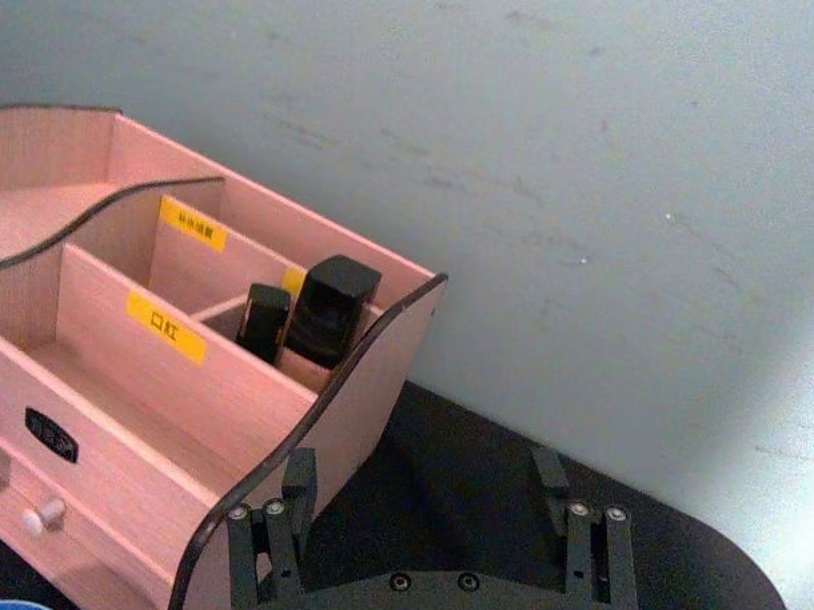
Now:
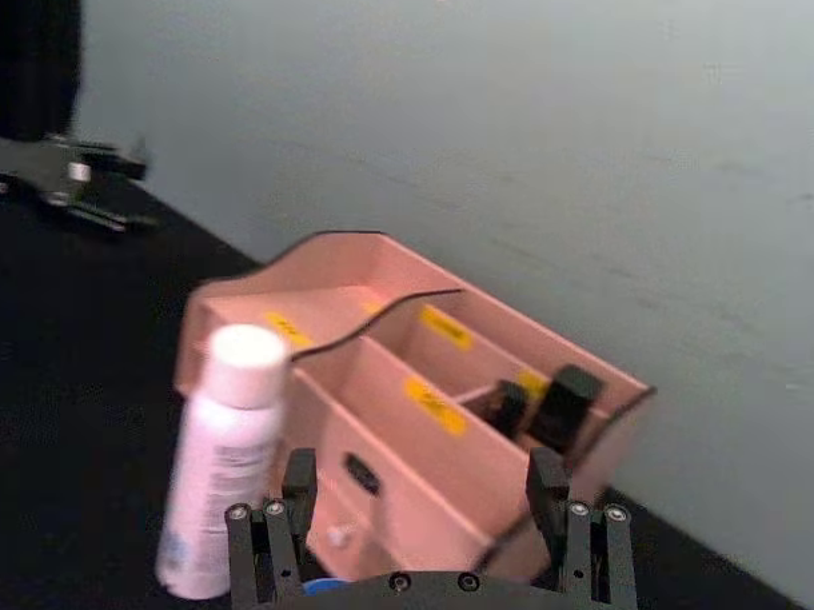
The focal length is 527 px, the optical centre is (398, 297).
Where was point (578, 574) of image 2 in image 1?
on the gripper
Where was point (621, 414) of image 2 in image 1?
[402, 309]
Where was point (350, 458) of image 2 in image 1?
[30, 417]
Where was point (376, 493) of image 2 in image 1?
[73, 458]
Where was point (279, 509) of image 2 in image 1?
on the gripper
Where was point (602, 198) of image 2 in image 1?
[387, 57]
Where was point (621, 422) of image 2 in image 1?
[403, 318]
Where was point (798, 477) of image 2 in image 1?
[588, 350]
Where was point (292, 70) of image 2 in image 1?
out of view
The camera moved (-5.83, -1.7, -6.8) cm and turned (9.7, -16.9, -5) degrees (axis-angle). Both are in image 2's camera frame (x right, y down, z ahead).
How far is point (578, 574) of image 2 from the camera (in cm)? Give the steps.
Match in image 1: it moves with the camera, so can't triangulate
Estimated depth ≈ 11.8 cm
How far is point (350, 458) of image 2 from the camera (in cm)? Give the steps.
Match in image 1: (30, 417)
Lens distortion: small
Without the rotation = (30, 417) rotated by (-9.7, 16.9, 5) degrees = (205, 467)
Shift in x = 205 - 350 = -145 px
Pixels from centre = 205 - 398 = -193 px
Depth = (focal length × move right - pixels from centre × move ahead) / shift = (527 × (-5.83) - (-193) × (-6.8)) / (-145) = (-3072.41 - 1312.4) / (-145) = -4384.81 / (-145) = 30.2 cm
